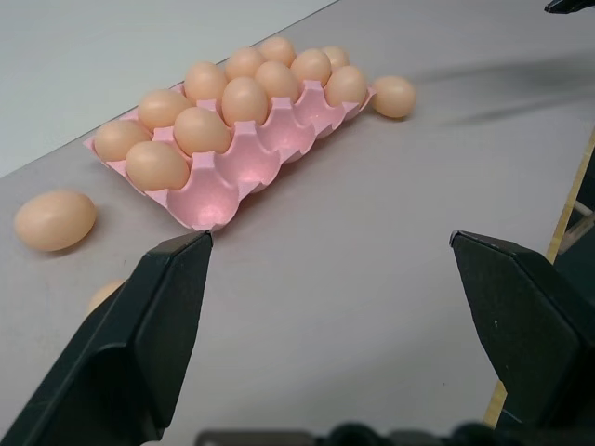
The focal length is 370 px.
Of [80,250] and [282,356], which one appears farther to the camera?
[80,250]

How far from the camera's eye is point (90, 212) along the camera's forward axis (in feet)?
0.822

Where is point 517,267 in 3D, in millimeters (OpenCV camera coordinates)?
(45, 9, 75)

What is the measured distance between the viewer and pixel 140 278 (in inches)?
2.76

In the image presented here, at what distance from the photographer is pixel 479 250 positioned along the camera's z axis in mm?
89

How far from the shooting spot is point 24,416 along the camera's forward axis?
0.173ft

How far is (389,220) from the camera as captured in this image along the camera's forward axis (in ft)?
0.934

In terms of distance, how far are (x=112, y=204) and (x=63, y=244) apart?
52mm

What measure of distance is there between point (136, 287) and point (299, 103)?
28.8 centimetres

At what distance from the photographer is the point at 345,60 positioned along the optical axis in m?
0.379

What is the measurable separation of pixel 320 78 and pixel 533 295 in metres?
0.319

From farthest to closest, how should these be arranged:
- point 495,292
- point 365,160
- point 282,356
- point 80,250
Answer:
1. point 365,160
2. point 80,250
3. point 282,356
4. point 495,292

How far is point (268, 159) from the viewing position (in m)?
0.293

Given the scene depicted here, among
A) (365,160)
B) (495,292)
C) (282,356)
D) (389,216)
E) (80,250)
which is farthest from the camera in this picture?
(365,160)

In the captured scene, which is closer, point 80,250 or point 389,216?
point 80,250

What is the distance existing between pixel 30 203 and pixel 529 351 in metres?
0.270

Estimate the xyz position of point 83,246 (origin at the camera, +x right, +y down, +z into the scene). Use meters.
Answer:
(-0.150, 0.015, 0.253)

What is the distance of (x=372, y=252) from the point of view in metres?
0.265

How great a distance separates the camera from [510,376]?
7.6 cm

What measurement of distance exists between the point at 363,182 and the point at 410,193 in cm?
4.0

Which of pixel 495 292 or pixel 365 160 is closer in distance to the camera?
pixel 495 292

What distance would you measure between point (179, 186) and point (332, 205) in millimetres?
116

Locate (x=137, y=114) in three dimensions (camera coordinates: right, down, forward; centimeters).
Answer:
(-12.9, -8.8, 29.1)
